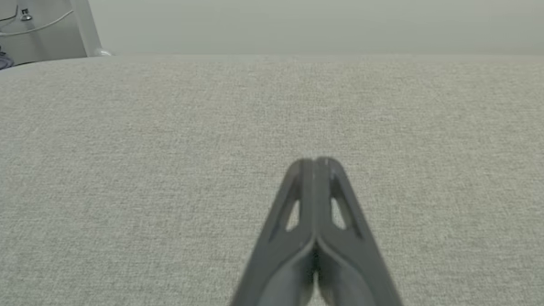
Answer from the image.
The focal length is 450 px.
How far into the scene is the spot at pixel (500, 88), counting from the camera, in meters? 0.375 m
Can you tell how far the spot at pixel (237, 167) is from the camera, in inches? 12.0 in
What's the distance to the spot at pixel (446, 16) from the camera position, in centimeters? 64.3 cm
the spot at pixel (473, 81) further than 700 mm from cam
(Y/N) N
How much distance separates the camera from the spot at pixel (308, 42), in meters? 0.698 m
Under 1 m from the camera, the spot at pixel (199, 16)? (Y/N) Y
